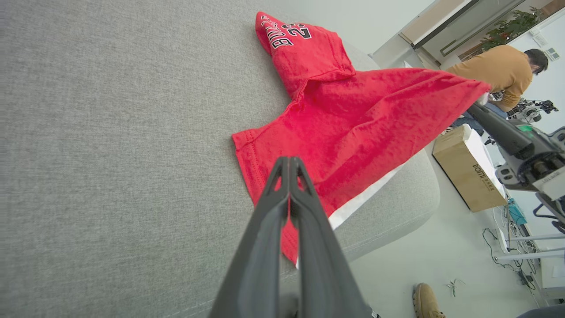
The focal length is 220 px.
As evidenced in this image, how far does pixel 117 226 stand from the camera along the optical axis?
0.461ft

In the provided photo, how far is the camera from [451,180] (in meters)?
1.681

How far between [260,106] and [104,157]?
15.3 cm

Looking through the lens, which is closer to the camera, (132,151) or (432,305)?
(132,151)

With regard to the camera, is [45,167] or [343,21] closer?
[45,167]

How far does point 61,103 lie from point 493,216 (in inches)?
114.43

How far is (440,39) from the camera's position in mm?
3644

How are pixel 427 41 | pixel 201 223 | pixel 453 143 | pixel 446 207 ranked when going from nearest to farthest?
pixel 201 223 < pixel 446 207 < pixel 453 143 < pixel 427 41

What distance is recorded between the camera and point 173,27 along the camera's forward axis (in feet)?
0.723

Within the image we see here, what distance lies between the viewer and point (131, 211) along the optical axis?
14.7 cm

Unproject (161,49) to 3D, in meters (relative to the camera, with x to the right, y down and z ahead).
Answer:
(-0.114, -0.097, 0.201)

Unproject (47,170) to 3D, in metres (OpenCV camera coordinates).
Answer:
(-0.146, 0.011, 0.126)

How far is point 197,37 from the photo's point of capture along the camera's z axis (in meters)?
0.234

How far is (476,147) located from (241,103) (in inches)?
85.17

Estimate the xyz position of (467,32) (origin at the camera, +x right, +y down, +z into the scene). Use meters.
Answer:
(3.201, -2.067, 3.542)

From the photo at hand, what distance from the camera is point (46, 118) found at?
13.3 cm

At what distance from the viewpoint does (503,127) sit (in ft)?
0.708

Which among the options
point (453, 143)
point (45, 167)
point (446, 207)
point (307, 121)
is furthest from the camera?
point (453, 143)

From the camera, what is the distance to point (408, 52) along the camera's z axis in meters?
3.339

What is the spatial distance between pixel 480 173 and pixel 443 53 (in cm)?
346.8

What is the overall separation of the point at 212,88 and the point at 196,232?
0.451 feet

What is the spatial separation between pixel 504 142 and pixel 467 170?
5.916 feet

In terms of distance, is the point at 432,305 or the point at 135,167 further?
the point at 432,305
